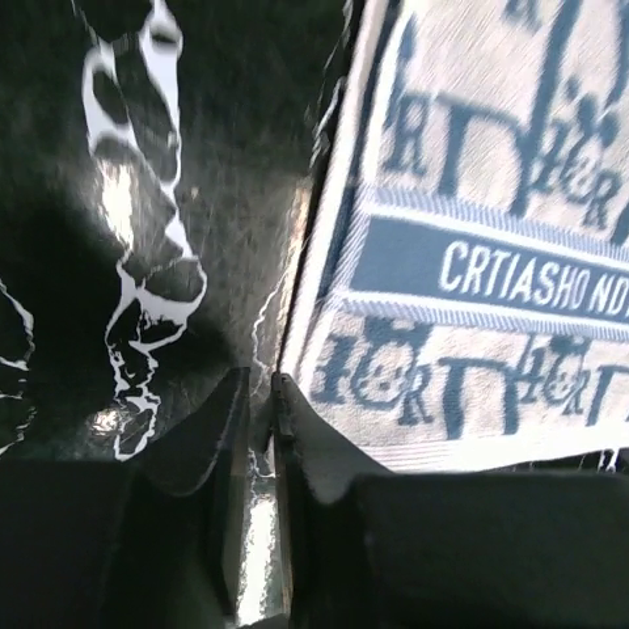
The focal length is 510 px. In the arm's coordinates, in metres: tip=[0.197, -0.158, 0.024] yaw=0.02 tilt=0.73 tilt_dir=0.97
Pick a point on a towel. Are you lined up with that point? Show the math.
Towel: pixel (488, 321)
Going straight down, the gripper lands at: (260, 385)
Error right in the image ~ 0.104 m
Error up in the image ~ 0.004 m
Image right, in the arm's axes = (cos(yaw), sin(yaw)) = (cos(0.02), sin(0.02)) = (1.000, 0.020)
Image up, in the arm's axes = (-sin(yaw), cos(yaw)) = (-0.020, 1.000)
Move = error right * image right + error up * image up = 0.104 * (1.000, 0.020) + 0.004 * (-0.020, 1.000) = (0.104, 0.006) m
New position = tip + move = (0.197, -0.158) + (0.104, 0.006) = (0.301, -0.152) m
Distance to move = sqrt(0.104**2 + 0.006**2) = 0.104 m
Lined up (within 0.02 m)? 0.104 >= 0.02, so no
